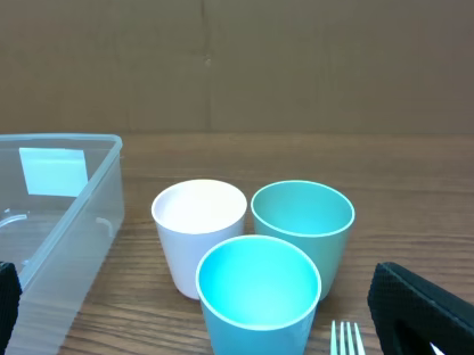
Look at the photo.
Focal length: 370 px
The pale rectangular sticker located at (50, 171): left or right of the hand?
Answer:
left
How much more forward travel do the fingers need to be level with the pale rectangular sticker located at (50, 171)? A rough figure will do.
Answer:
12 in
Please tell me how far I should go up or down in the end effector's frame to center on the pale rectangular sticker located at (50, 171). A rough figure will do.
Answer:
down: 5 in
